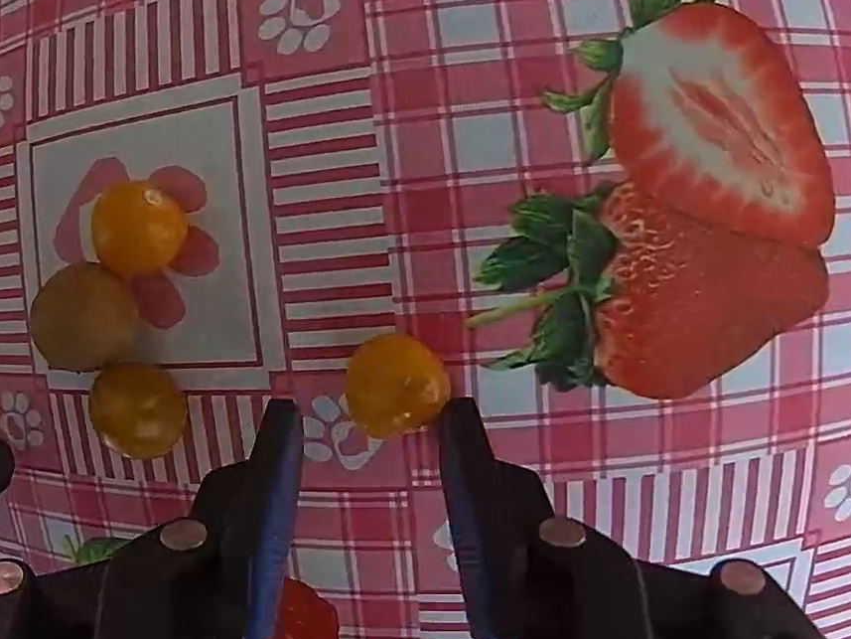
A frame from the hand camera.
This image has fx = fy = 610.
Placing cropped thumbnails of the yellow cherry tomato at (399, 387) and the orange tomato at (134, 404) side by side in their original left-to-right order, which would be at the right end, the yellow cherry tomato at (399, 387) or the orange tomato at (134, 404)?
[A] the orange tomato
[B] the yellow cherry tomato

B

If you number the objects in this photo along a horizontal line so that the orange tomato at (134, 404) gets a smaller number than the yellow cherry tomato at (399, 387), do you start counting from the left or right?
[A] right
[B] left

B

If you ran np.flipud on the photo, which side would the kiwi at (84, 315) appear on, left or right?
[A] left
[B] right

A

